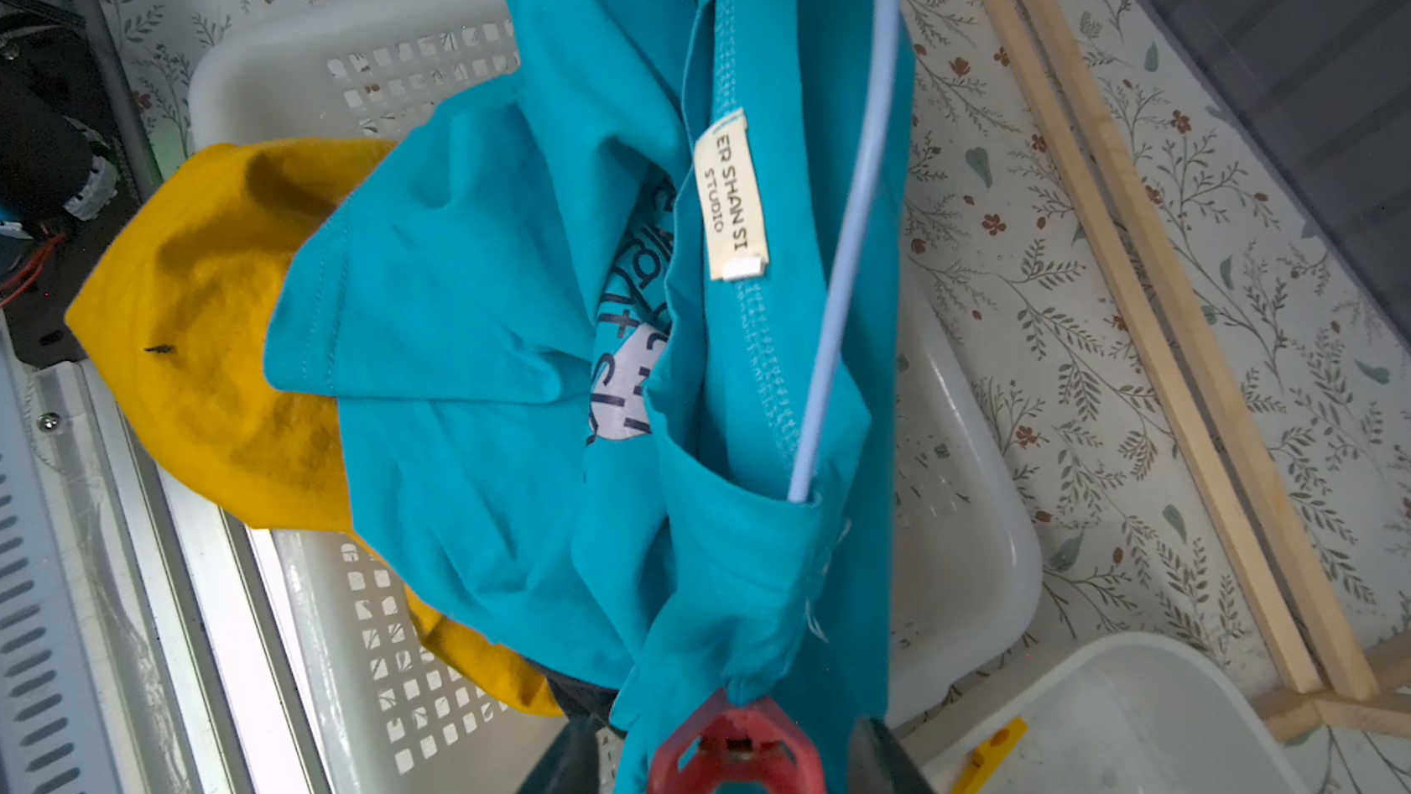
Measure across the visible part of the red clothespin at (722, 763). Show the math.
Physical size ≈ 2.9 cm
Edge pixels: (652, 764), (821, 762)
Size in pixels = sqrt((821 - 652)^2 + (764 - 762)^2) = 169 px
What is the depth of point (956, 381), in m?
0.244
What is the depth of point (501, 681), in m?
0.233
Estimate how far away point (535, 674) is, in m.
0.238
